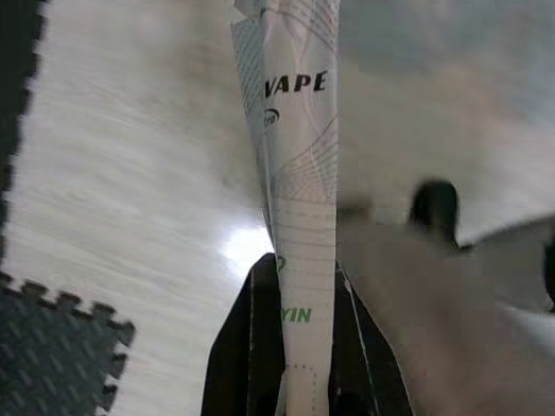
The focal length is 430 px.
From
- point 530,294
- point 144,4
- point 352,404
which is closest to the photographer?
point 352,404

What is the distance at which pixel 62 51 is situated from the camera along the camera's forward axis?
55.8cm

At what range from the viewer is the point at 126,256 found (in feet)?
1.94

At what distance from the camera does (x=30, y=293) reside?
23.18 inches

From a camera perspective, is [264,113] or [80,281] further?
[80,281]

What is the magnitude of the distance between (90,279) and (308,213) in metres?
0.59

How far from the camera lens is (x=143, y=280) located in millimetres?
598

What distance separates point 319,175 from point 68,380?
663 millimetres

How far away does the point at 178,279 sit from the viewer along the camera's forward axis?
1.987 feet

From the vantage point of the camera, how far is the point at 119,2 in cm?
55.7

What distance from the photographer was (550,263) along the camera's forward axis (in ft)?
1.13

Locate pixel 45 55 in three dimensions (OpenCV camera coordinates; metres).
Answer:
(-0.311, -0.204, 0.555)

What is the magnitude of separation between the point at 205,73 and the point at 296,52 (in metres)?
0.53

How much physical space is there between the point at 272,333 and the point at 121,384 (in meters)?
0.64

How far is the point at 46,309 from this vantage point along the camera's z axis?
59.4 centimetres

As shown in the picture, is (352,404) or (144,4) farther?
(144,4)

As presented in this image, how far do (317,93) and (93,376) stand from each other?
2.148ft

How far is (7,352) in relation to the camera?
59.1 cm

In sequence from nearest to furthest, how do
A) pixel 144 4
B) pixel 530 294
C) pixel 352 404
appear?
1. pixel 352 404
2. pixel 530 294
3. pixel 144 4

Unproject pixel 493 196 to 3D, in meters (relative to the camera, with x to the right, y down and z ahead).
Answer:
(0.298, -0.016, 0.605)

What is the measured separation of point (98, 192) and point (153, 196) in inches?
2.99

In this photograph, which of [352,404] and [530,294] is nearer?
[352,404]

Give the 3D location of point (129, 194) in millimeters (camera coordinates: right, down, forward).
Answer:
(-202, -18, 585)
